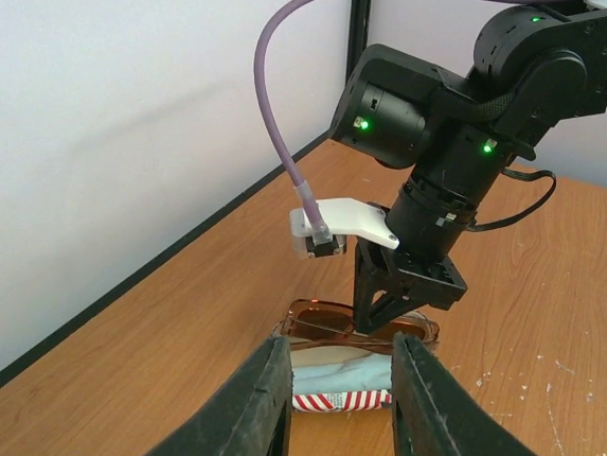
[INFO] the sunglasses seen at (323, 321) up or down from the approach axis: Down.
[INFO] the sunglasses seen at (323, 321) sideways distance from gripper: 1.4 cm left.
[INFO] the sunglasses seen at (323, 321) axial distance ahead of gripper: 21.0 cm.
